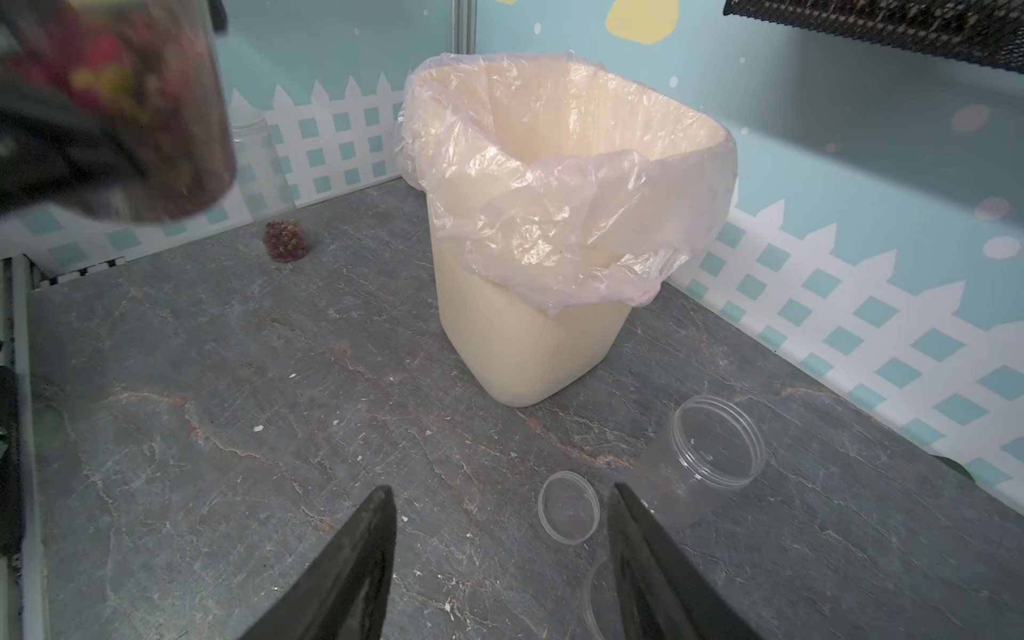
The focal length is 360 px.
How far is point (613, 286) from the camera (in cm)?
22.9
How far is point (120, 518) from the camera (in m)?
0.296
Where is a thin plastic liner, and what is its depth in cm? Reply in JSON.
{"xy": [574, 176], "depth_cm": 18.8}
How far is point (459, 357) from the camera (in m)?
0.440
